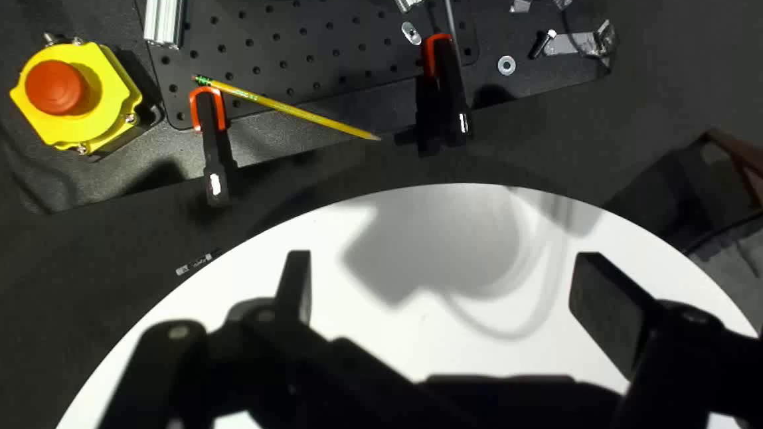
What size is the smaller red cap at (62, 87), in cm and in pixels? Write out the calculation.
Actual size ≈ 4.7 cm
Opposite edges: (25, 87), (84, 87)
Size in the image = 84 - 25 = 59 px
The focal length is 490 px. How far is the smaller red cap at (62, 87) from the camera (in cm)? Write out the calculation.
Distance from the camera = focal length × actual size / size in the image = 490 × 4.7 / 59 = 39.0 cm
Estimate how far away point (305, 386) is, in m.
0.092
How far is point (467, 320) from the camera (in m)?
0.556
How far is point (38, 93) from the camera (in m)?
0.391
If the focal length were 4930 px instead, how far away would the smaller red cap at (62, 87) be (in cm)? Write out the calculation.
Distance from the camera = focal length × actual size / size in the image = 4930 × 4.7 / 59 = 392.7 cm
